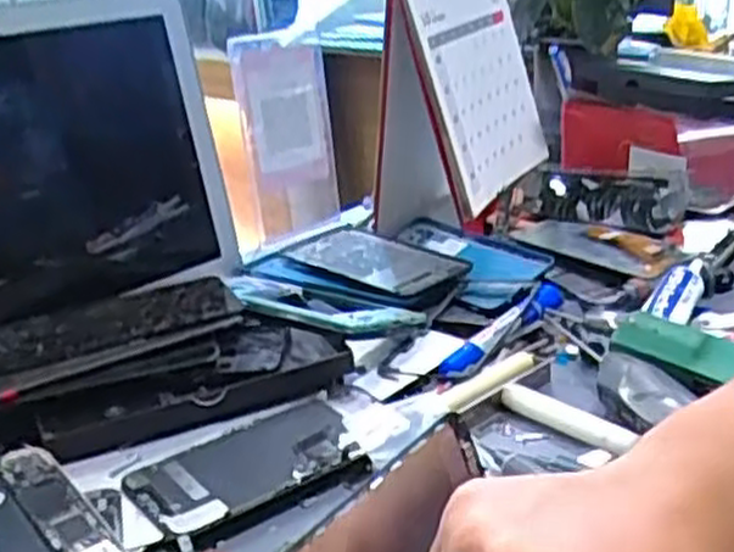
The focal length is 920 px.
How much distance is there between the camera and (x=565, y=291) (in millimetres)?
679

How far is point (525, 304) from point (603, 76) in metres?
0.368

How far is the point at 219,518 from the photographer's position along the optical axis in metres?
0.466

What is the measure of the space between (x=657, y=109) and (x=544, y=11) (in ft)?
0.706

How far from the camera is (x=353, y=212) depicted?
36.22 inches

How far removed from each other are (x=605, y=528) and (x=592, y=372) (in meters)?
0.309

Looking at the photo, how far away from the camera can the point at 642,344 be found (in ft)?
1.759

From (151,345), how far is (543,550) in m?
0.371

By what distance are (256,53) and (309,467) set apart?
1.228 feet

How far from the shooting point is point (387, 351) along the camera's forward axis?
2.022ft

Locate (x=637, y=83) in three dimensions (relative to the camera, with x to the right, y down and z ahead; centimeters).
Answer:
(26.0, -18.6, 86.9)

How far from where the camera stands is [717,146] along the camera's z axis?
2.645 ft

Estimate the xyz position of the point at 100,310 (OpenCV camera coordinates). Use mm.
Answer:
(-167, 24, 636)

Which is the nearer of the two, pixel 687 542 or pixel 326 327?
pixel 687 542

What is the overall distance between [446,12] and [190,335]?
0.380 meters

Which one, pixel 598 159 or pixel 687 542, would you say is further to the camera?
pixel 598 159

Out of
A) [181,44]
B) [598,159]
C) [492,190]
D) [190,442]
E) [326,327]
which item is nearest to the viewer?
[190,442]

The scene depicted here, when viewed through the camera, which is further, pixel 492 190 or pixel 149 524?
pixel 492 190

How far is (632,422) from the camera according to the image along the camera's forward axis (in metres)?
0.489

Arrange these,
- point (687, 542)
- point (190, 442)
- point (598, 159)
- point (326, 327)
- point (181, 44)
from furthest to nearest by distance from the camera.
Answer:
point (598, 159), point (181, 44), point (326, 327), point (190, 442), point (687, 542)

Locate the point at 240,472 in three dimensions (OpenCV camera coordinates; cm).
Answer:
(-6.4, 10.3, 49.5)

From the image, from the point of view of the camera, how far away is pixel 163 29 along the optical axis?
2.350 ft

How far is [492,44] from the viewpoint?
2.876 feet
